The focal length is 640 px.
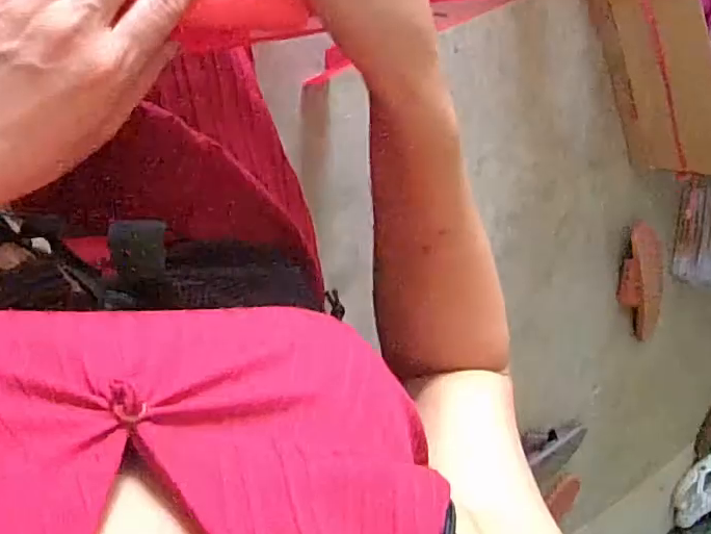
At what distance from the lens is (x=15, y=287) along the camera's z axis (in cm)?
27.9

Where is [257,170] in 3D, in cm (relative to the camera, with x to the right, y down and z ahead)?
(-7.2, -7.1, 46.4)

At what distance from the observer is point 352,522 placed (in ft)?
0.689

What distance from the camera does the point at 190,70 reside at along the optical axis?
43.8cm

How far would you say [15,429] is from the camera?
0.188m

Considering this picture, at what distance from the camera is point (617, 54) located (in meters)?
1.092

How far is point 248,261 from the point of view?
0.445 metres

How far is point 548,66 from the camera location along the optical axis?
1076 millimetres

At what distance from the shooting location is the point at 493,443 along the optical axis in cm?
34.7

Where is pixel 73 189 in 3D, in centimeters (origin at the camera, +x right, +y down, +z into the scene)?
(-16.9, -4.5, 35.8)

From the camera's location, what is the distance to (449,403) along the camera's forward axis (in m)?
0.366
